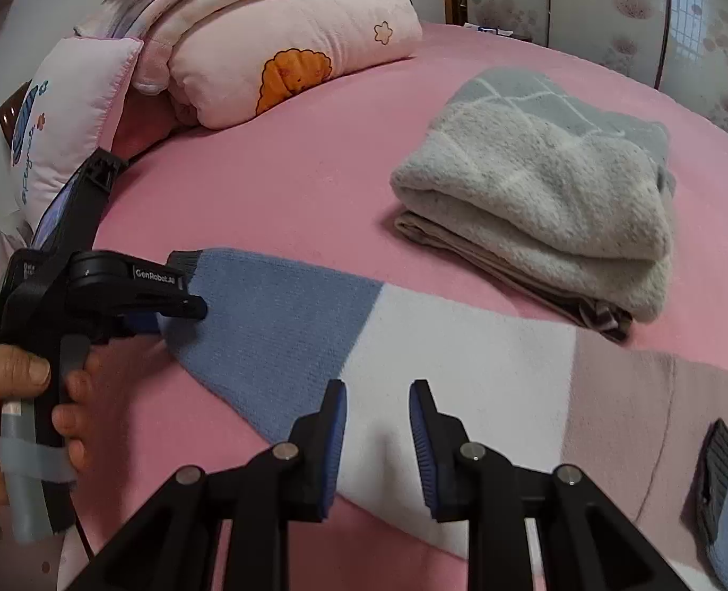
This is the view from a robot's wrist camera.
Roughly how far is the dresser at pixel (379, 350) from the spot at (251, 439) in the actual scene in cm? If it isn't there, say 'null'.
null
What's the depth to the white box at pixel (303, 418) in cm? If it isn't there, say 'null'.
null
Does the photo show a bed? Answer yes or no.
Yes.
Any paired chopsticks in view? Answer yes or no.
No.
